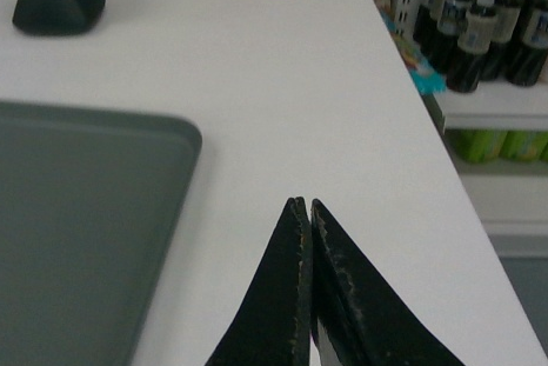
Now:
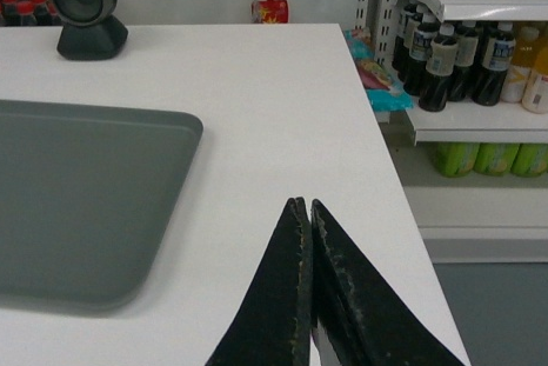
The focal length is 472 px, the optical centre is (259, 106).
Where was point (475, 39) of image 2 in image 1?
[517, 10]
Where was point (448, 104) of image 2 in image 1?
[480, 84]
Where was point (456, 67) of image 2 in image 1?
[493, 43]
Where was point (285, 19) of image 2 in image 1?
out of view
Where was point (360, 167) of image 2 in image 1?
[421, 199]
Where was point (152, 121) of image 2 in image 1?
[132, 126]
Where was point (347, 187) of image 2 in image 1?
[407, 231]
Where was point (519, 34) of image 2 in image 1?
out of view
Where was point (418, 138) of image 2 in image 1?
[446, 125]
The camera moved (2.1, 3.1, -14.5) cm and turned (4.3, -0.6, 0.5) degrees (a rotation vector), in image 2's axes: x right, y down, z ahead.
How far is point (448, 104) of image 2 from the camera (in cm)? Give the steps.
Same point in image 1: (480, 84)
Lens distortion: small
With the camera's turn undone = (480, 84) rotated by (-4.3, 0.6, -0.5) degrees = (486, 117)
Disparity in x = 486 - 448 = 38 px
Pixels from centre = 486 - 259 = 227 px
Depth = (focal length * move right - pixels from centre * move ahead) / disparity = (472 * 2.1 - 227 * (-14.5)) / 38 = (991.2 - (-3291.5)) / 38 = 4282.7 / 38 = 112.7 cm
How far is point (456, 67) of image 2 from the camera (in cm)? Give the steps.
Same point in image 1: (493, 43)
Lens distortion: small
With the camera's turn undone = (493, 43) rotated by (-4.3, 0.6, -0.5) degrees = (497, 76)
Disparity in x = 497 - 456 = 41 px
Pixels from centre = 497 - 259 = 238 px
Depth = (focal length * move right - pixels from centre * move ahead) / disparity = (472 * 2.1 - 238 * (-14.5)) / 41 = (991.2 - (-3451)) / 41 = 4442.2 / 41 = 108.3 cm
